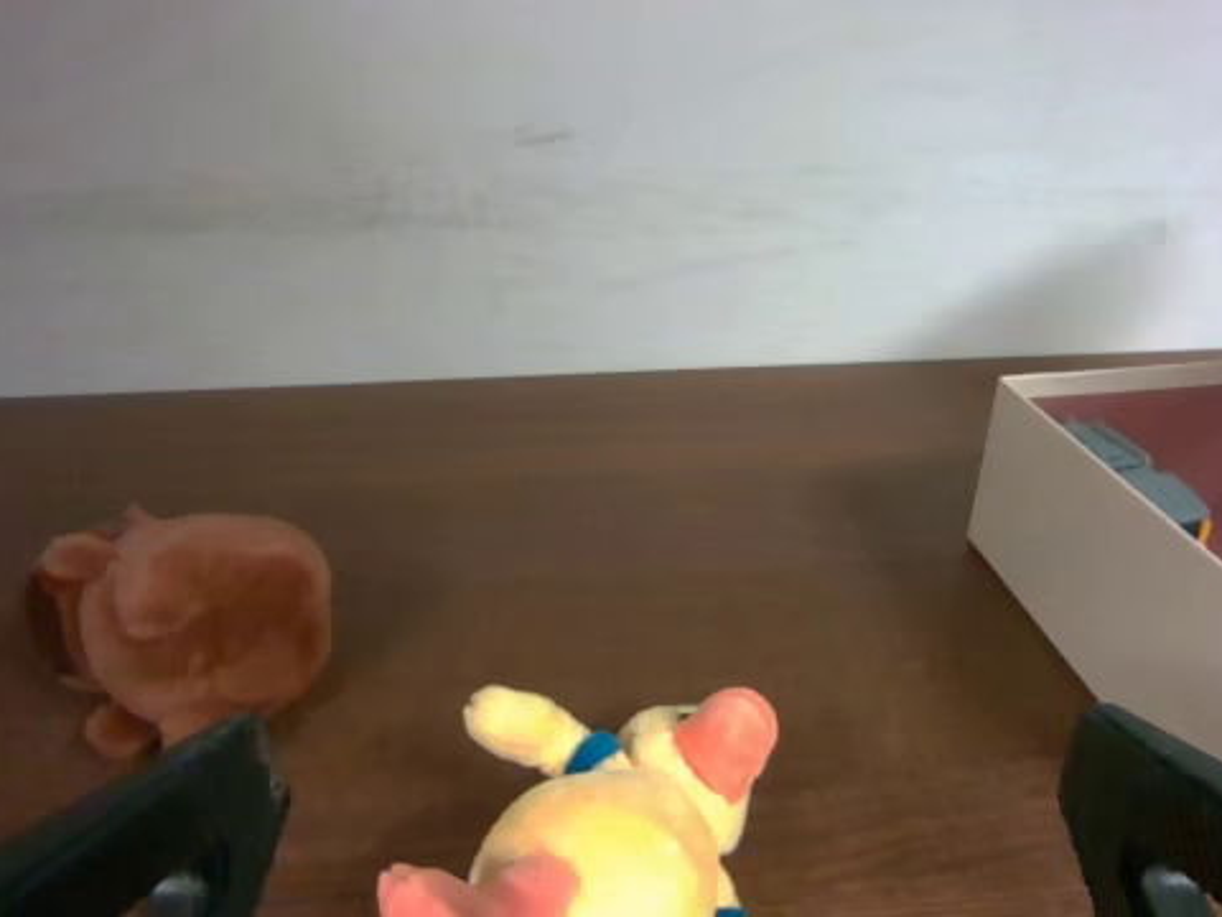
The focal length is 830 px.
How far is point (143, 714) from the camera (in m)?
0.29
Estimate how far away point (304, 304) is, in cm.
56.0
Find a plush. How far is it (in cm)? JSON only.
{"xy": [176, 602], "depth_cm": 28.6}
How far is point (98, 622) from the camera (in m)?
0.28
